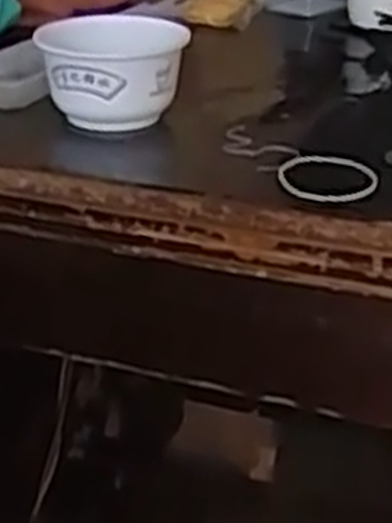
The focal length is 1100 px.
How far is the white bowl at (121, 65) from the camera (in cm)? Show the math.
Opposite edges: (32, 39), (190, 39)
Real size ≈ 12.1 cm
Apparent size = 190 − 32 = 158 px
Depth = focal length × real size ÷ apparent size = 1100 × 12.1 ÷ 158 = 84.2 cm
